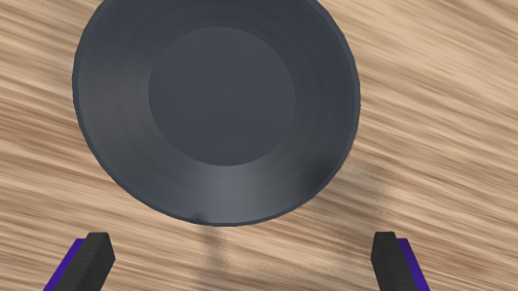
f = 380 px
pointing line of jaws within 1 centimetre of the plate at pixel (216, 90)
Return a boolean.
false
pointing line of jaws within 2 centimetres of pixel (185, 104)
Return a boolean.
false
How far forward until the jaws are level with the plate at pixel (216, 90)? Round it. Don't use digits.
eleven centimetres
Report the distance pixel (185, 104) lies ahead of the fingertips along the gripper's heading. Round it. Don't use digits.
eleven centimetres
